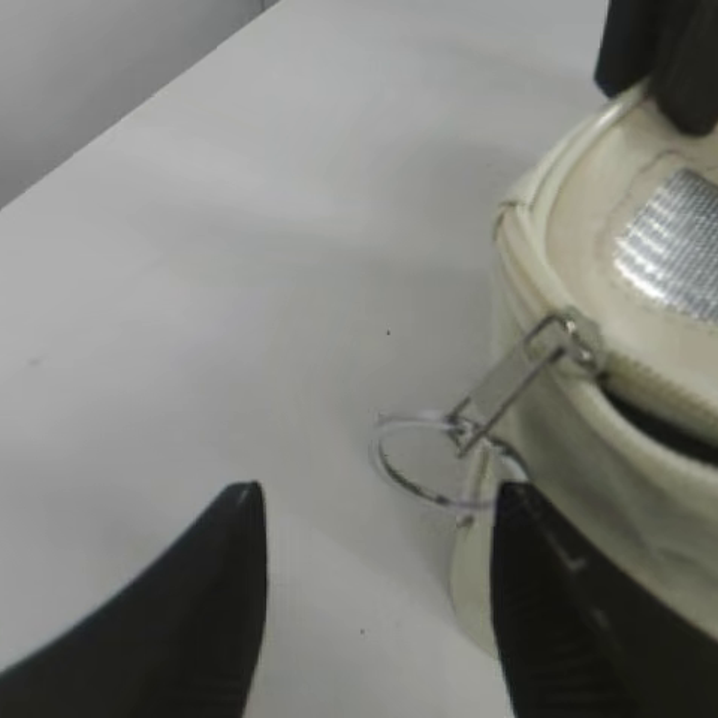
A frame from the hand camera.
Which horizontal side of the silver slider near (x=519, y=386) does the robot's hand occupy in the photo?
left

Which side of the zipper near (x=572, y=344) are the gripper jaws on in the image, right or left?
left

